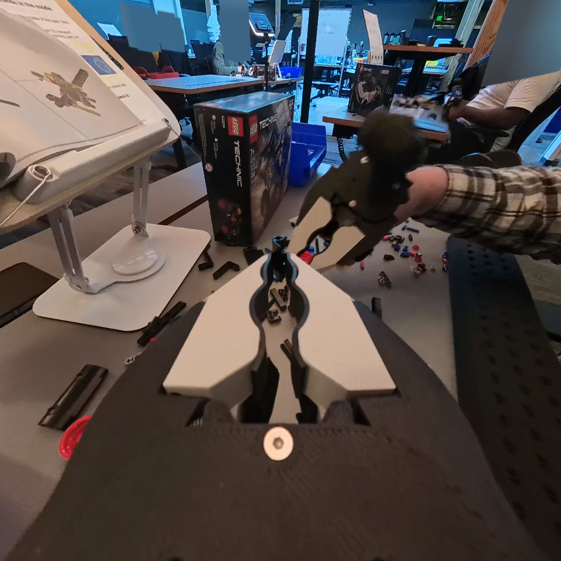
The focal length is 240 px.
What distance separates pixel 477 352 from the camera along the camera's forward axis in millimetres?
259

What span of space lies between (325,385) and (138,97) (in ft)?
1.358

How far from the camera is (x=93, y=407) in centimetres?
22.3

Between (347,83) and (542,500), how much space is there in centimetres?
648.6

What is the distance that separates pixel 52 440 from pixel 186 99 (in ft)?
8.922

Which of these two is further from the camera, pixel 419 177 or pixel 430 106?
pixel 430 106

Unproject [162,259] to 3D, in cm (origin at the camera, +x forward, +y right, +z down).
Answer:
(37.0, -18.5, -3.3)

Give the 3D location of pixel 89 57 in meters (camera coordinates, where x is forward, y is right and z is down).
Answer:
(0.279, -0.226, -0.265)

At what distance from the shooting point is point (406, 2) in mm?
4922

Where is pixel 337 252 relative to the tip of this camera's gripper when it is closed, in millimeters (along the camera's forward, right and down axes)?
(99, 61, -14)

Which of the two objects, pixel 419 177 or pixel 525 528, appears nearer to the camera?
pixel 525 528

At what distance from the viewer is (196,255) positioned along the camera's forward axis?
1.272ft

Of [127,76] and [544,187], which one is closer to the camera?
[544,187]

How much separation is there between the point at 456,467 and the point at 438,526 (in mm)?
15

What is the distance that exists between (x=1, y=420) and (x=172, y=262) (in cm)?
23.8

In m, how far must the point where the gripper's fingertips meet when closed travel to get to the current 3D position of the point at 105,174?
0.217

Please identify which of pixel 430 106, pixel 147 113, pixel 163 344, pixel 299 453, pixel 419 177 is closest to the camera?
pixel 299 453

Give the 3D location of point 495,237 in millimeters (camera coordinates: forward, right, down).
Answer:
(307, 281, -56)

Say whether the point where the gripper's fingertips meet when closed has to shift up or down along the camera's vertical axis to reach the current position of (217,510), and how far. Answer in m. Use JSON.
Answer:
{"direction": "down", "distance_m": 0.055}

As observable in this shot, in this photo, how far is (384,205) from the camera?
23.0 cm

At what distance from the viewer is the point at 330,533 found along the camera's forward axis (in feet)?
0.126

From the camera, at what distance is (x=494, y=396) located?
0.225 metres

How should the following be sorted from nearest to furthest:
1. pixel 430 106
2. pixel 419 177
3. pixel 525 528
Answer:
pixel 525 528 < pixel 419 177 < pixel 430 106

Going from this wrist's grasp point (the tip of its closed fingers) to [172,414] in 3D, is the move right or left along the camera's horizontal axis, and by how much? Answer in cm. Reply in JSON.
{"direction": "left", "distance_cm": 2.7}

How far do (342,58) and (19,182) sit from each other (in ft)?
20.444

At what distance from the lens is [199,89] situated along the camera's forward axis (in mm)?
1890

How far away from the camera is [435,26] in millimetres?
4970
